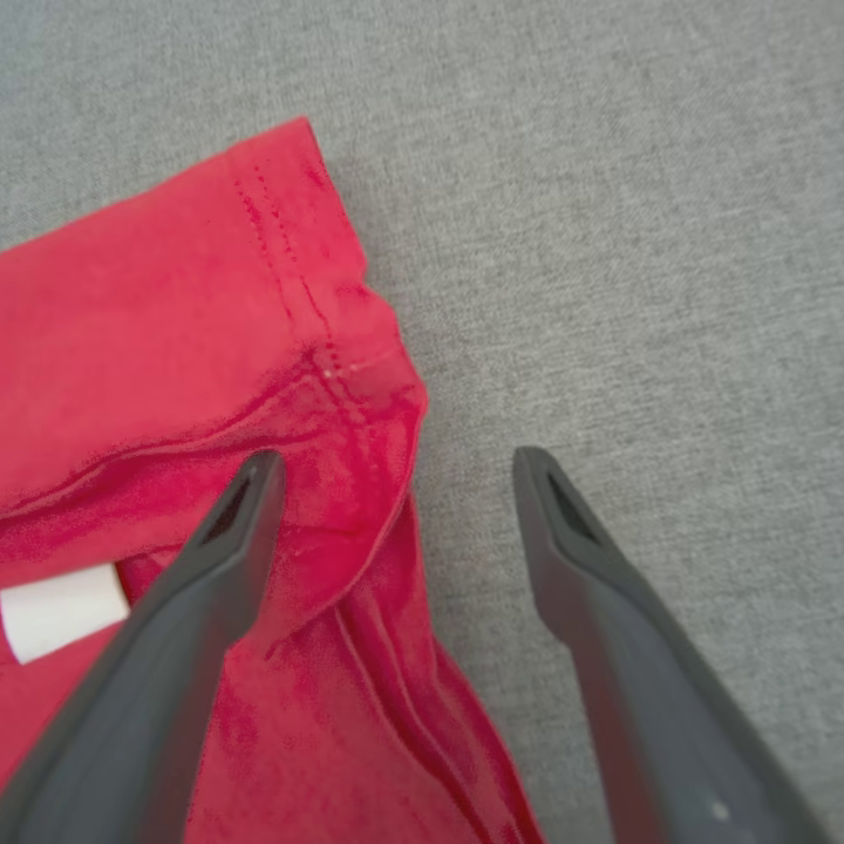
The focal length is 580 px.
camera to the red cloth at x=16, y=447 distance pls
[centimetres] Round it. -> 11 centimetres.
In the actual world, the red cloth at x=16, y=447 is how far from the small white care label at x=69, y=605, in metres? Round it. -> 0.03 metres.
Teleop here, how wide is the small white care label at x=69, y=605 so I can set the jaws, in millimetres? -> 14 millimetres.
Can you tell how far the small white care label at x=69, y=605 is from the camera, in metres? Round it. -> 0.12 metres.
